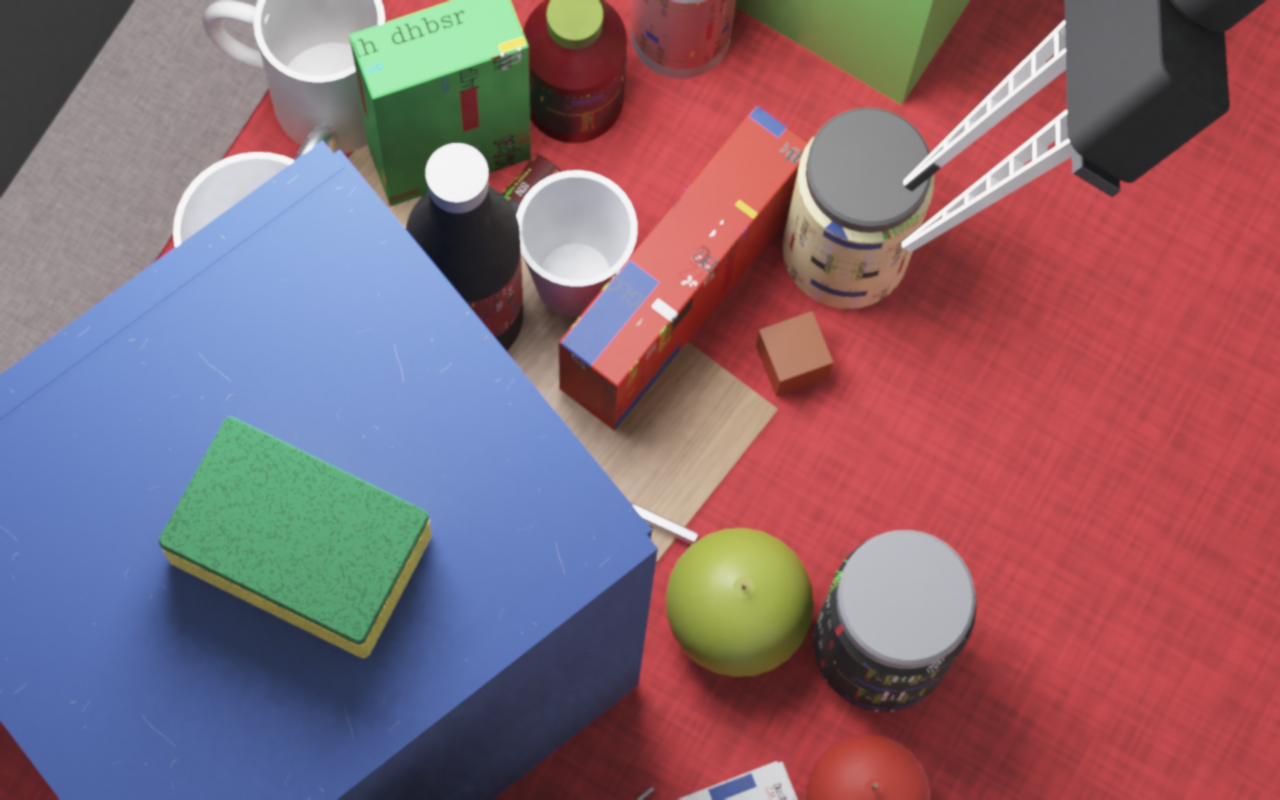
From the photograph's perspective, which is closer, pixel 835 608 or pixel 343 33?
pixel 835 608

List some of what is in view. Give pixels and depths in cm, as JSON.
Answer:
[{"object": "sponge", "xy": [296, 536], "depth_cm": 127.3}, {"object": "mug", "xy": [305, 51], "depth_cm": 172.2}]

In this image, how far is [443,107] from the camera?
1588 millimetres

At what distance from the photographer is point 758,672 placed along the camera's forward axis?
1598 mm

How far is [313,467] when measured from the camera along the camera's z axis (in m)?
1.282

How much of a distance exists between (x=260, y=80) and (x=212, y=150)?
0.227ft

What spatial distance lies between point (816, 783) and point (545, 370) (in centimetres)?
28.3

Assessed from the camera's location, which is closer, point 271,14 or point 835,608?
point 835,608

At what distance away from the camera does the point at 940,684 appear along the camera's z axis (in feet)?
5.369

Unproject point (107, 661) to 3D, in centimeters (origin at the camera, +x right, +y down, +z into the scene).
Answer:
(-23.1, 11.3, 129.3)

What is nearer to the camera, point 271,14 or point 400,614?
point 400,614

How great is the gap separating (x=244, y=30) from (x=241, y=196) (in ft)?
2.395

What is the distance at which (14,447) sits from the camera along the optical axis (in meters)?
1.318

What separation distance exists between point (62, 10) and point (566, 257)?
0.714 metres

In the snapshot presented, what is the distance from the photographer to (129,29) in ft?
7.795

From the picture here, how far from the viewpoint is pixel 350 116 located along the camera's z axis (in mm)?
1660

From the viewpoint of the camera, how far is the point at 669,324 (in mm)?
1594

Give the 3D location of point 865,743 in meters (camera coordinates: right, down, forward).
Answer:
(0.119, 0.181, 1.575)
